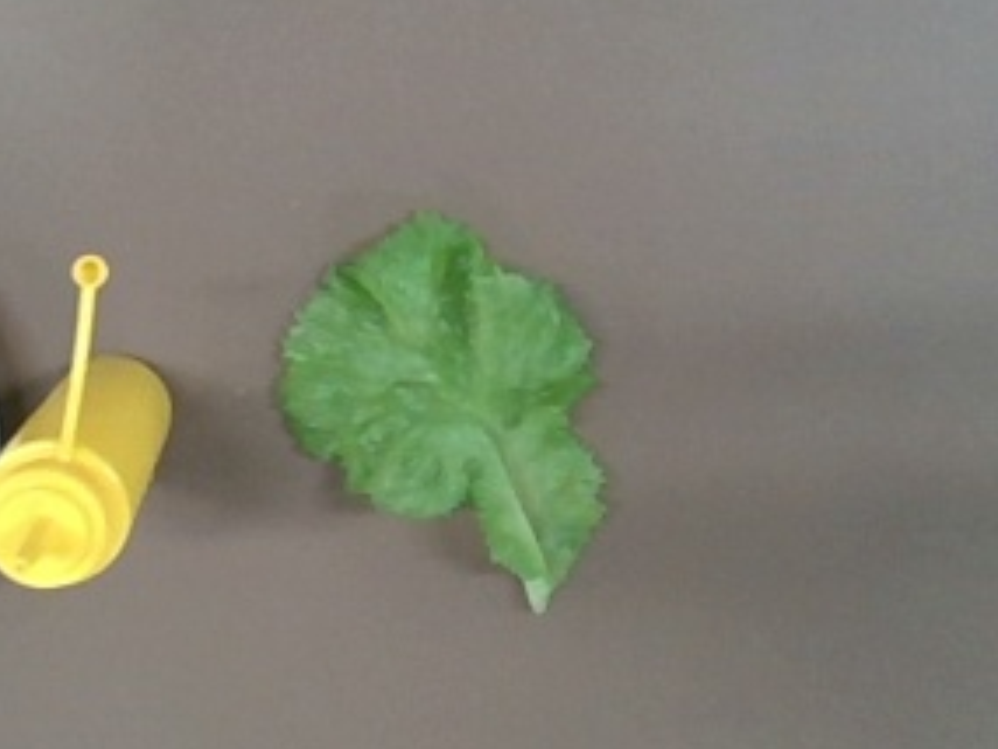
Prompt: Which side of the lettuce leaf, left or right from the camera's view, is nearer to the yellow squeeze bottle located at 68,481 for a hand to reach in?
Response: left

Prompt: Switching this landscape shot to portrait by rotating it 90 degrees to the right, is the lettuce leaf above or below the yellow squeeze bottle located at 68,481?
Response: below

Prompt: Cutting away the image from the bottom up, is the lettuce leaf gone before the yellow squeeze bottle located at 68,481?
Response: no

